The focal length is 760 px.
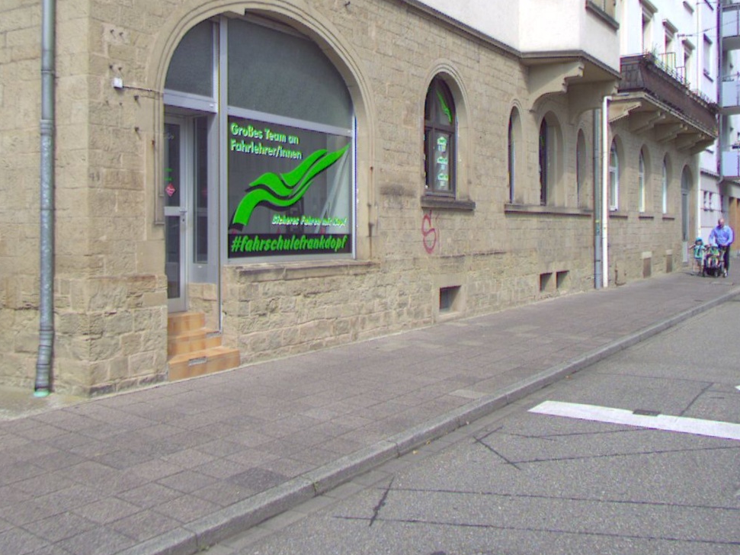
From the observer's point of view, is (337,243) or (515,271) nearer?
(337,243)

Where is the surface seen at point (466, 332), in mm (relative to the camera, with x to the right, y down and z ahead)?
(1312, 715, 10873)

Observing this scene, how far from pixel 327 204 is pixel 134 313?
399cm

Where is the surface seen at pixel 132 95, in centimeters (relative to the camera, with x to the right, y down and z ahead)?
(-212, -155, 647)

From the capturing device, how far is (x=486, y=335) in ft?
34.5

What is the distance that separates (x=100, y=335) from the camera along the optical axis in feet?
20.6

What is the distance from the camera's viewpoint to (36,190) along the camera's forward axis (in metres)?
6.39

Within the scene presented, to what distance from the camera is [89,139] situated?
6117 mm

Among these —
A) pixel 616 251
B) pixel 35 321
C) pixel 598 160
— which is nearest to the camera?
pixel 35 321

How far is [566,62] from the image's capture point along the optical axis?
1440cm

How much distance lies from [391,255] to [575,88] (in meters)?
8.35

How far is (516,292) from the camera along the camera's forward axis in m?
14.2

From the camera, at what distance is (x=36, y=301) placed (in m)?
6.43

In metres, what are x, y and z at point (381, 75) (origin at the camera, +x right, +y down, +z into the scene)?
(0.15, -2.61, 10.08)

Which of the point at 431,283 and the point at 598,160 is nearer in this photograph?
the point at 431,283

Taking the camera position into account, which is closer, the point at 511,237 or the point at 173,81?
the point at 173,81

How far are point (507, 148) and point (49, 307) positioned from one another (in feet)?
31.2

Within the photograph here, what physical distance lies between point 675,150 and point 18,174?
23.3 m

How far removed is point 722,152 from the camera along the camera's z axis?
33.2m

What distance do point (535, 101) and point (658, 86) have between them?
6565 millimetres

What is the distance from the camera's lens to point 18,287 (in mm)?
6473

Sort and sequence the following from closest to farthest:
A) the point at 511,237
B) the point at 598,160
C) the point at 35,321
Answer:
1. the point at 35,321
2. the point at 511,237
3. the point at 598,160

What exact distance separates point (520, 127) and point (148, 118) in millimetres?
9462
